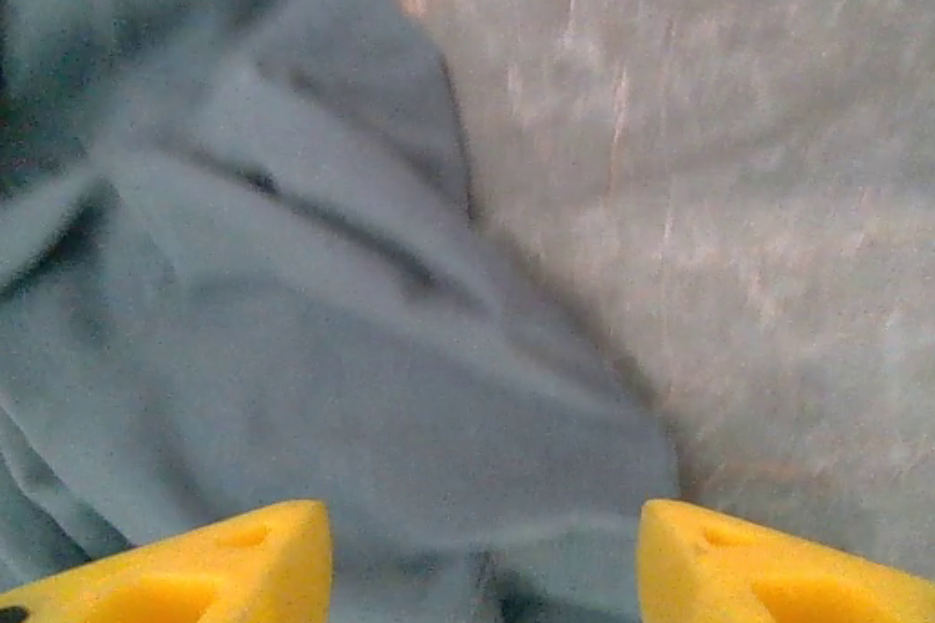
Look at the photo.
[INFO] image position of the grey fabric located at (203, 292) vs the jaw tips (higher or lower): higher
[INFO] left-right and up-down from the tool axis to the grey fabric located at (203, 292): 8.4 cm left and 2.8 cm down
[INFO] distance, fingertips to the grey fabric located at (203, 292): 14.9 cm
